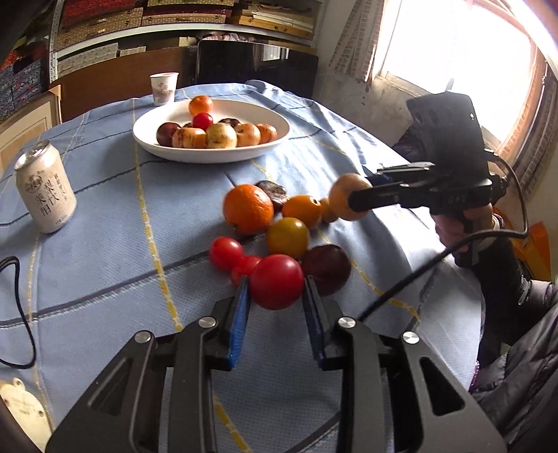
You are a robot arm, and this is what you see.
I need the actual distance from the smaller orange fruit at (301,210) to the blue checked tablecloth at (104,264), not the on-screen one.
Approximately 187 mm
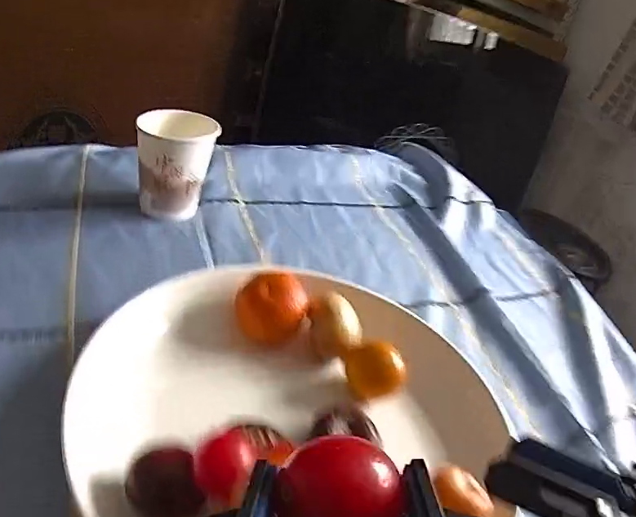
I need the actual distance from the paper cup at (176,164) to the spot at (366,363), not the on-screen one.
Approximately 233 mm
